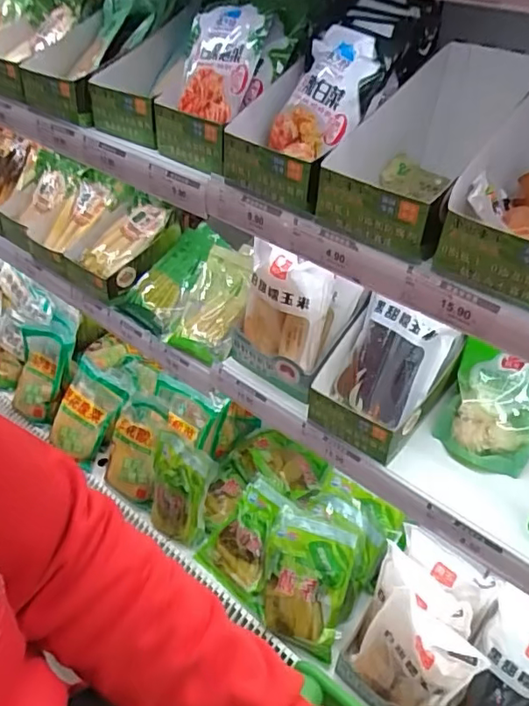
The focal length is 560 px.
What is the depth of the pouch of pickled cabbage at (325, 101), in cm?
65.3
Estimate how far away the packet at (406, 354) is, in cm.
78.9
